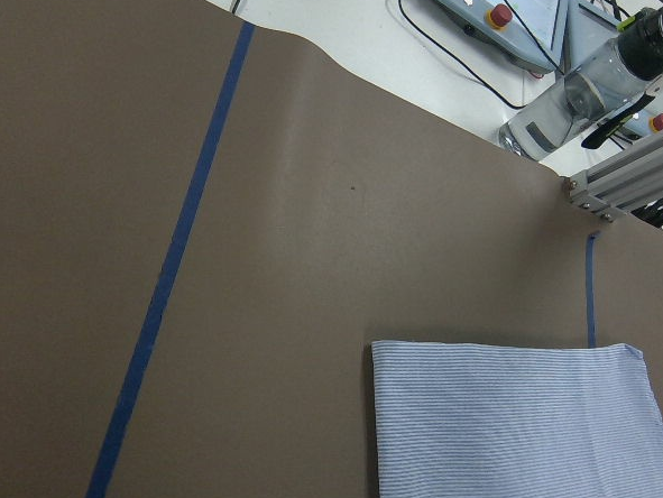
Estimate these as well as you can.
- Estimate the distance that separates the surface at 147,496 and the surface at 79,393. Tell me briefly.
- About 7 cm.
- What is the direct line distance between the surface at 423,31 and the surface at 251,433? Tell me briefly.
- Close to 59 cm.
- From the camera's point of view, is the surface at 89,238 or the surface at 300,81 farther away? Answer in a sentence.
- The surface at 300,81 is deeper.
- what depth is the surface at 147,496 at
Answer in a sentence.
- I'd estimate 30 cm.
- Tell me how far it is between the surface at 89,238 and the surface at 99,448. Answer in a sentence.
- My estimate is 13 cm.
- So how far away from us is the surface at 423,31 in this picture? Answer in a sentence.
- I'd estimate 71 cm.
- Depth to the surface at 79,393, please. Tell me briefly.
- Maybe 30 cm.
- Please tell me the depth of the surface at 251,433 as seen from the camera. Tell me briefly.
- 34 cm or so.
